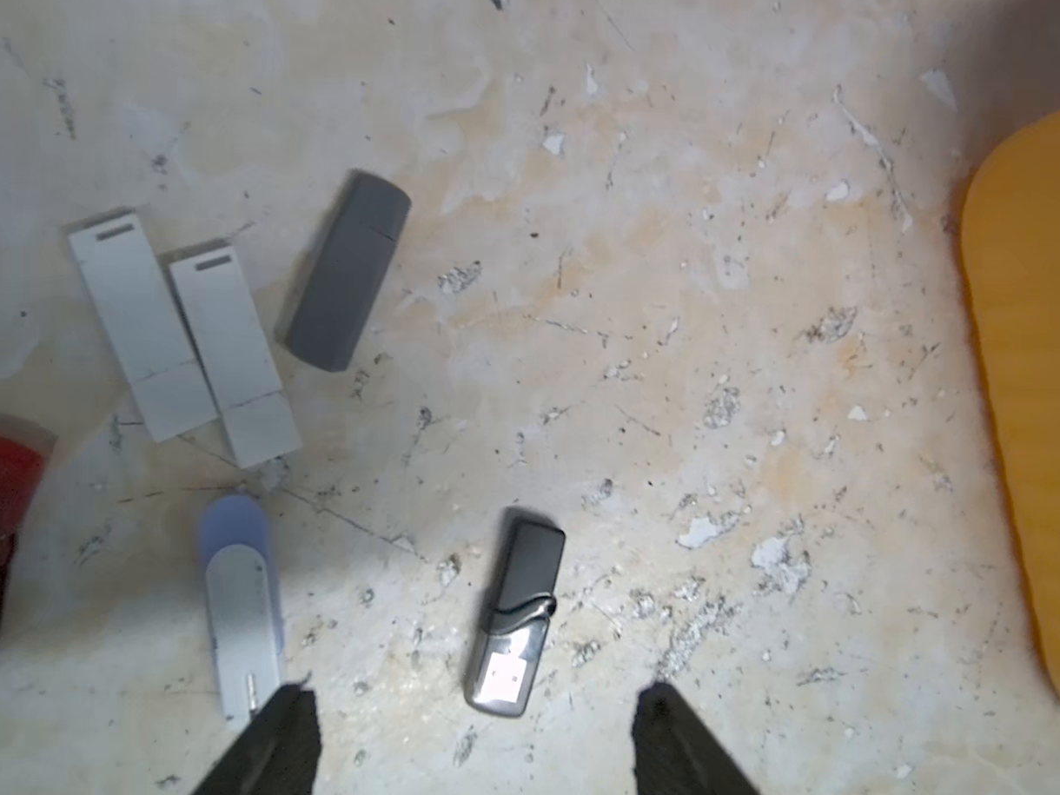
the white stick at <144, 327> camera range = 6.2 inches
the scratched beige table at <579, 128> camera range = 7.6 inches
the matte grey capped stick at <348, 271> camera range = 6.6 inches
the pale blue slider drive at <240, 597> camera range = 6.1 inches
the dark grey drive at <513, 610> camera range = 6.8 inches
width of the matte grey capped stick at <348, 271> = 0.8 inches
